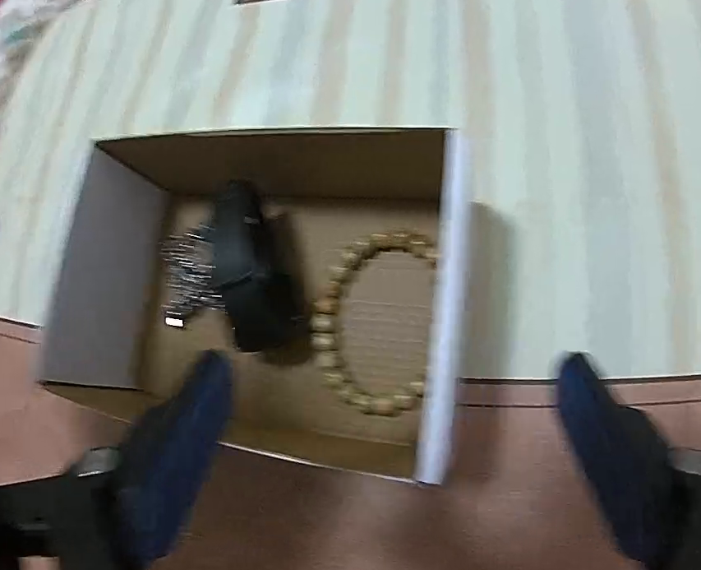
distance from camera to the tabletop at (561, 161): 23 cm.
the open cardboard box at (265, 405) vs point (647, 439) closest: Point (647, 439).
estimated depth of point (578, 294): 21 cm.
the open cardboard box at (265, 405) distance from the tabletop at (561, 161): 19 cm.
range to point (290, 382): 24 cm.
estimated depth of point (29, 472): 28 cm.
